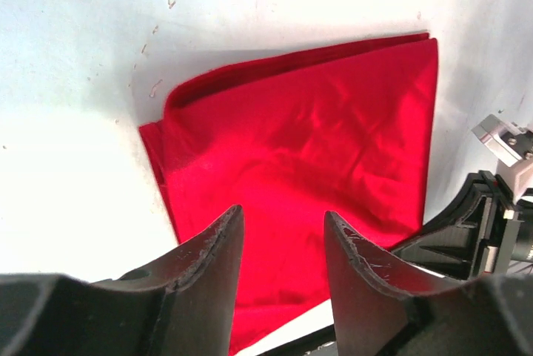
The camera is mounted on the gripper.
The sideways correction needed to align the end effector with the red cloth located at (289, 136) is 0.2 inches to the right.
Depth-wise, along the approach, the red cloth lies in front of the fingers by 3.3 inches.
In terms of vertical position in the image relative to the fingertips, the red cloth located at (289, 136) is further up.
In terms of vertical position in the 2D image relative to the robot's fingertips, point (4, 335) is further down.
